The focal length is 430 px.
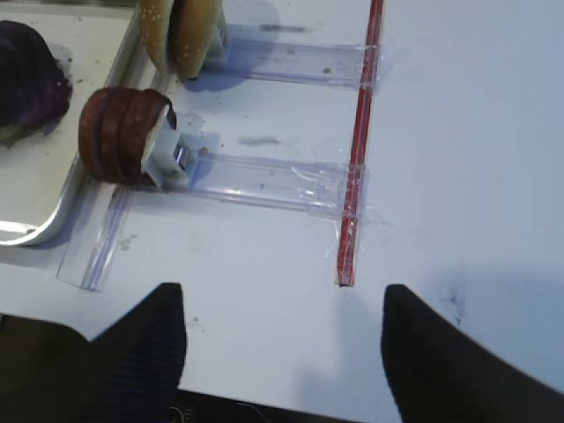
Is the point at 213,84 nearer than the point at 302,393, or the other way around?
the point at 302,393

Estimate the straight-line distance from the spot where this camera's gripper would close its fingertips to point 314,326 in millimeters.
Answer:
159

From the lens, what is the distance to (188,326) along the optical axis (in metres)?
0.275

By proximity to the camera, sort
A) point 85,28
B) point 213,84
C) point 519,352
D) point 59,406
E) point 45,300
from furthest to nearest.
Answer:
point 85,28 → point 213,84 → point 45,300 → point 519,352 → point 59,406

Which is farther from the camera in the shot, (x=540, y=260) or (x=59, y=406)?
(x=540, y=260)

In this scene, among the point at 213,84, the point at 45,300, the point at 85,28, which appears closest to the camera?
the point at 45,300

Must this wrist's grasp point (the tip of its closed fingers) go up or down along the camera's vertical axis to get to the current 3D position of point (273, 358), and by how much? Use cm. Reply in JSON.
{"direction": "down", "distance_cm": 6.5}

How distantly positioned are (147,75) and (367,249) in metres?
0.227

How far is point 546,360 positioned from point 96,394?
268 mm

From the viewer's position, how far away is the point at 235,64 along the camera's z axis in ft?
1.166

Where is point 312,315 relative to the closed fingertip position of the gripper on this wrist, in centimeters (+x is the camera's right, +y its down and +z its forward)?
(1.8, 4.1, 15.3)

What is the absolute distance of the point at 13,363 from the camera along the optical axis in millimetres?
282

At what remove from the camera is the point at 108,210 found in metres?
0.311

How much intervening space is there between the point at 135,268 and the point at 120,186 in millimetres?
64

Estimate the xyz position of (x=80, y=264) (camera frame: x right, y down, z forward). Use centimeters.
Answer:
(-13.9, 4.6, 29.7)

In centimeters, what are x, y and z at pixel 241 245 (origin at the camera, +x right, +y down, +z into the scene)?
(-2.9, 3.2, 29.4)

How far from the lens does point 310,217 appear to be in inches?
11.75

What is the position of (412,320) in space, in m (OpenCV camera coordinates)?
(0.028, 0.027, 0.095)

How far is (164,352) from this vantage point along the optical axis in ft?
0.332

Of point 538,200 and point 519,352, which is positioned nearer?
point 519,352

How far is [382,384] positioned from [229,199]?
0.155 metres

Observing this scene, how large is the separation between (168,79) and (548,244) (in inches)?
11.92

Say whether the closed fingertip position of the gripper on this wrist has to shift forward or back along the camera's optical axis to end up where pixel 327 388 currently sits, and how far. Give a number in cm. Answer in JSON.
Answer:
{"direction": "forward", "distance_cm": 13.7}

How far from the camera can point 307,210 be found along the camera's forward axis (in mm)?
301

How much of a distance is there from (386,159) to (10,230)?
273 millimetres

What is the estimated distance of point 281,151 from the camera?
1.051 ft

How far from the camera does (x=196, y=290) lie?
28.4 centimetres
